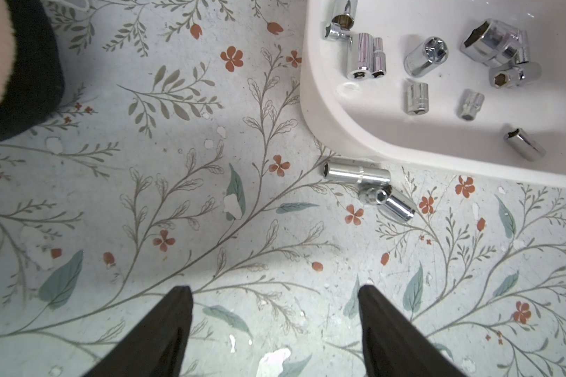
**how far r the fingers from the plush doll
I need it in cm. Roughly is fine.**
Something like 14 cm.

